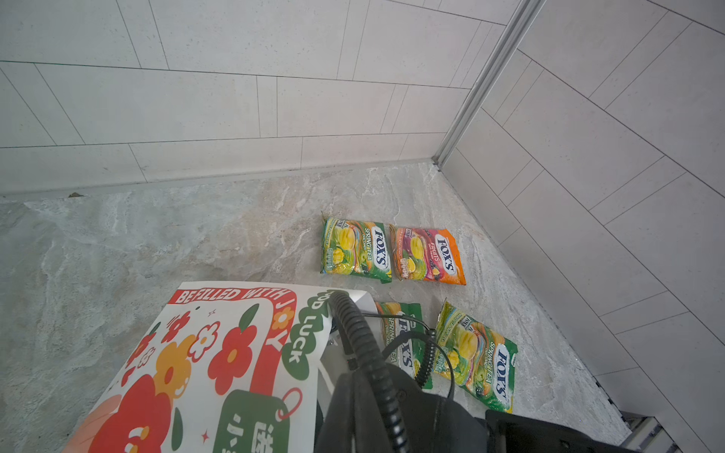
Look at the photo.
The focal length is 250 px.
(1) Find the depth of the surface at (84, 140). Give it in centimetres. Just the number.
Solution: 43.7
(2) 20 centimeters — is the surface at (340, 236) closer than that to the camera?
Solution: No.
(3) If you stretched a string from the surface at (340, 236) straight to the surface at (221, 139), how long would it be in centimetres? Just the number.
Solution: 31.8
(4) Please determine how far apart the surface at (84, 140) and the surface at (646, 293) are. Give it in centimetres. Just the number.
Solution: 104.4
